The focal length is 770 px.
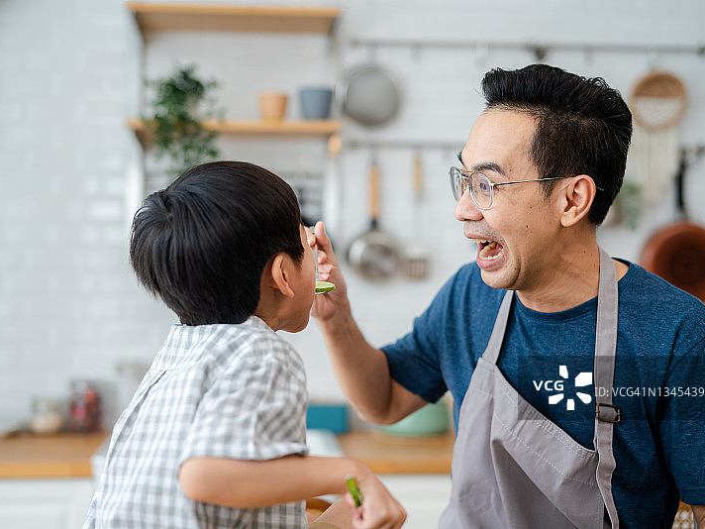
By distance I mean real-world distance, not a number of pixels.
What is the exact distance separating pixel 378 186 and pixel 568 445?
84.7 inches

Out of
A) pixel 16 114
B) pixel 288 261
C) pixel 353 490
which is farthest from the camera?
pixel 16 114

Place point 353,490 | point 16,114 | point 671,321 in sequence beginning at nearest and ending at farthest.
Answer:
point 353,490, point 671,321, point 16,114

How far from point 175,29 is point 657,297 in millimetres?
2594

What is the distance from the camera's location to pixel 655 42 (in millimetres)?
3618

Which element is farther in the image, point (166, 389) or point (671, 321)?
point (671, 321)

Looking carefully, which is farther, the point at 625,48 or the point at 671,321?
the point at 625,48

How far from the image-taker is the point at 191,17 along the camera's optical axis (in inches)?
130

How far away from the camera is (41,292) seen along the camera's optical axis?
3397 mm

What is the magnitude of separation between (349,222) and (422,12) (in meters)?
1.01

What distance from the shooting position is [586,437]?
5.10ft

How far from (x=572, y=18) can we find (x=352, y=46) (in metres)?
1.03

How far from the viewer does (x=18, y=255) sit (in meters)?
3.39

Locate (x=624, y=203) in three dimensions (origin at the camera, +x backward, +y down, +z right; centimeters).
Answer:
(-357, -28, 125)

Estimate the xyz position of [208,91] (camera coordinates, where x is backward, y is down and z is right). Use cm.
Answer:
(-342, -77, -64)

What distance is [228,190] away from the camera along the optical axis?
1142mm

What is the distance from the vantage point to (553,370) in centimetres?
161

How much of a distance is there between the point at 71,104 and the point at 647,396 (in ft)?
9.22

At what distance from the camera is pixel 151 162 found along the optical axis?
3.45 meters

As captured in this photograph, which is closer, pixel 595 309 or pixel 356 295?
pixel 595 309

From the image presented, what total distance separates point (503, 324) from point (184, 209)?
84 cm

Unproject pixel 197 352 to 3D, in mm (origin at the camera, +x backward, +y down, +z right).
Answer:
(-1084, 123, -218)

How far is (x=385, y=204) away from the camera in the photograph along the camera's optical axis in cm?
352
